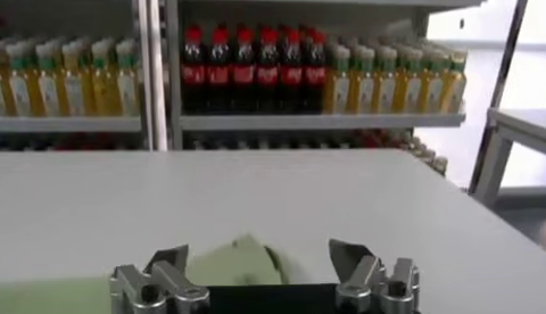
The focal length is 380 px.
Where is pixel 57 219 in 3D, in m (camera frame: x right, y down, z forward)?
(-0.250, 0.072, 0.419)

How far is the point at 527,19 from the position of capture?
1.744m

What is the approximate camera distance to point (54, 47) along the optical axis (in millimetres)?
1013

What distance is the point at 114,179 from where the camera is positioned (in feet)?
1.710

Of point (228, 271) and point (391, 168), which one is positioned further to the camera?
point (391, 168)

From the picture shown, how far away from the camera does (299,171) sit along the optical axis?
0.582 meters

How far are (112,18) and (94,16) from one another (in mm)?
55

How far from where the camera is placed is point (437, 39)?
157.5 centimetres

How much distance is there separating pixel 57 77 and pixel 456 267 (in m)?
1.053

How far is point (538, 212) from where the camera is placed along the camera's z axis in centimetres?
216.7

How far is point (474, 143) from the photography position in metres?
1.871

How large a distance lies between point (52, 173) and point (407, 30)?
1.348 m

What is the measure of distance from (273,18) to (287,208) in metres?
1.033

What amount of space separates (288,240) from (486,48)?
168.6cm

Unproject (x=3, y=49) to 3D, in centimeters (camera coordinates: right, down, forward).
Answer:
(-75.1, -30.0, 101.4)

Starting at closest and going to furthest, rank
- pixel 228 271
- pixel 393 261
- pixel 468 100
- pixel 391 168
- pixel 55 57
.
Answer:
pixel 228 271 < pixel 393 261 < pixel 391 168 < pixel 55 57 < pixel 468 100

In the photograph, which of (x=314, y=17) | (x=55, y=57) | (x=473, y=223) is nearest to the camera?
(x=473, y=223)

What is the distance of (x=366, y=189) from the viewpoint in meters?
0.534

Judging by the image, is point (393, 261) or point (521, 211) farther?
point (521, 211)

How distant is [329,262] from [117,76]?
35.02 inches

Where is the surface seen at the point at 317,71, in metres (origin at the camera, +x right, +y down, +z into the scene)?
(0.127, -0.246, 1.105)

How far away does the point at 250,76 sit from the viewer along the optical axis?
3.570 feet

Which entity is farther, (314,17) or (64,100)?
(314,17)
